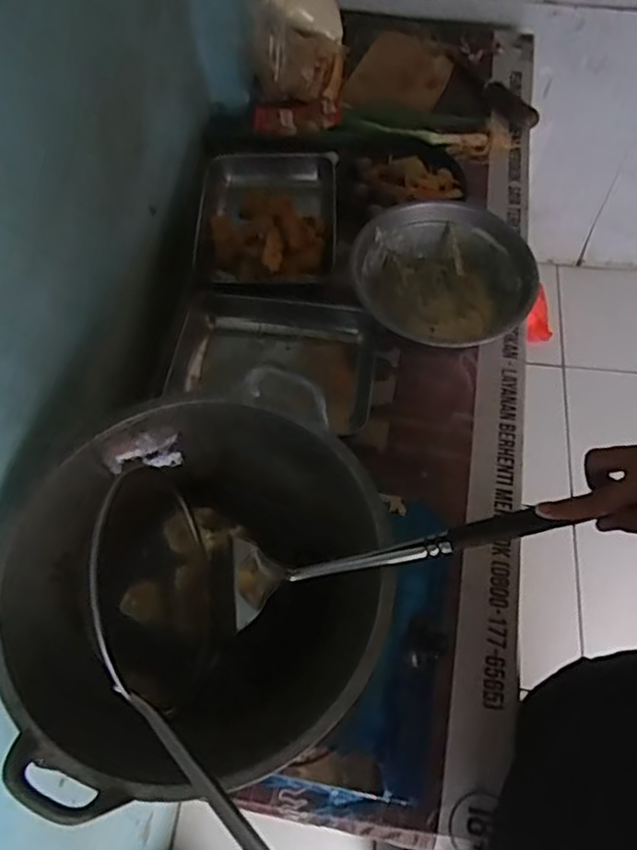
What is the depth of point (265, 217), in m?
0.938
